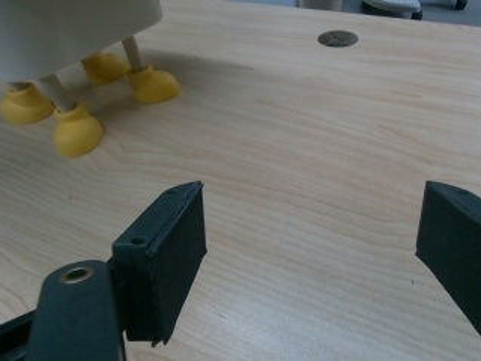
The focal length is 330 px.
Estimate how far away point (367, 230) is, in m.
0.205
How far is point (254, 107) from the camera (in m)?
0.307
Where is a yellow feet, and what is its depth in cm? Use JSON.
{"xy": [78, 130], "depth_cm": 27.0}
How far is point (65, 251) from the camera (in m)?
0.207
